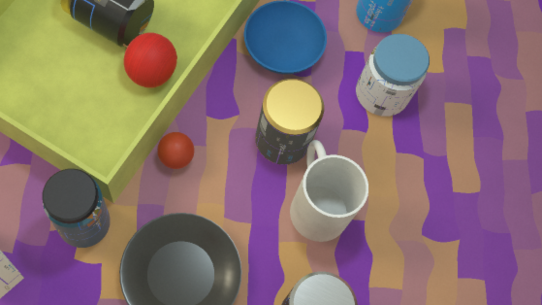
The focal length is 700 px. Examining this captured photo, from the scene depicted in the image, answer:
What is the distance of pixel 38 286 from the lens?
0.834 meters

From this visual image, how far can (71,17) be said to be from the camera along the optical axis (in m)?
0.972

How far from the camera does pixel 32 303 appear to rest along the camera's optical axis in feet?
2.709

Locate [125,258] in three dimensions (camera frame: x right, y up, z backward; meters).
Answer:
(-0.177, -0.129, -0.840)

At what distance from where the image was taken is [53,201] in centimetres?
75.4

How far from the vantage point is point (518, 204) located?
3.098 feet

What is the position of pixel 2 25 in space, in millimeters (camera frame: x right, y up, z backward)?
(-378, 179, -956)

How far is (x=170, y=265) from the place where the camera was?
0.858 meters

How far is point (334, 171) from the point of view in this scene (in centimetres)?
86.2

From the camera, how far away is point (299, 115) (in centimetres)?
83.5

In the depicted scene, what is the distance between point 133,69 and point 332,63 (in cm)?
28.2

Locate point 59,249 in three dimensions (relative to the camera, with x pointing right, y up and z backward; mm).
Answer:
(-263, -121, -854)

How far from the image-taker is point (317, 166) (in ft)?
2.746
